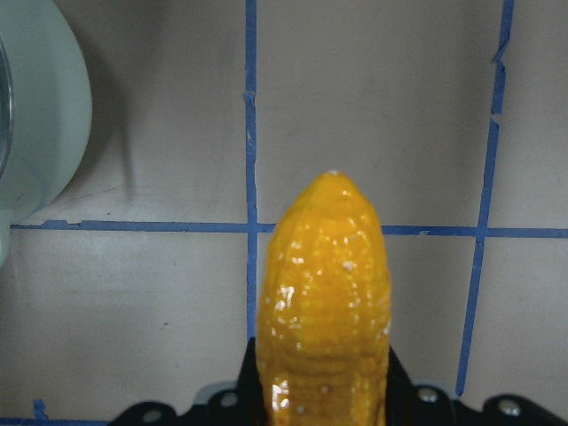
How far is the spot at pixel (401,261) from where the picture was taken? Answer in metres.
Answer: It's about 0.426m away.
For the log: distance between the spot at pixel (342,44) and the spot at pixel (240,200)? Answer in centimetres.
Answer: ~17.6cm
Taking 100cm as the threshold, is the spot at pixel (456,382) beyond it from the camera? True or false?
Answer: False.
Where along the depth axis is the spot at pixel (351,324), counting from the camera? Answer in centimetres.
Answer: Close to 12.2cm.
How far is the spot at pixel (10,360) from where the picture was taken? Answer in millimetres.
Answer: Roughly 452mm.
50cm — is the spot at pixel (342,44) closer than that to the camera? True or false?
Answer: True.
